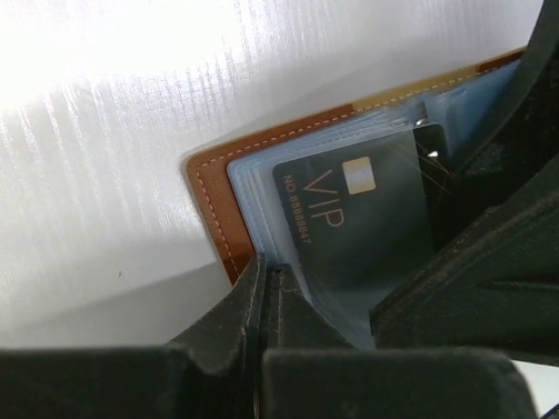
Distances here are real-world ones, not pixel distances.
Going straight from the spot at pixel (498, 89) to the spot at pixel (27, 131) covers 14.0 cm.
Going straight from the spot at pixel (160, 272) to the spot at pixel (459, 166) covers 10.1 cm.
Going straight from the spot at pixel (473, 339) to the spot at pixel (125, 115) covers 11.8 cm.
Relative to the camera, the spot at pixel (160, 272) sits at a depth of 14.0 cm.
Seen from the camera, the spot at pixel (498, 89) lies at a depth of 13.6 cm.
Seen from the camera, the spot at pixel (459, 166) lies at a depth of 13.5 cm.
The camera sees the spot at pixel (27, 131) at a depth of 11.9 cm.
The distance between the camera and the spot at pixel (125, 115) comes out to 12.9 cm.
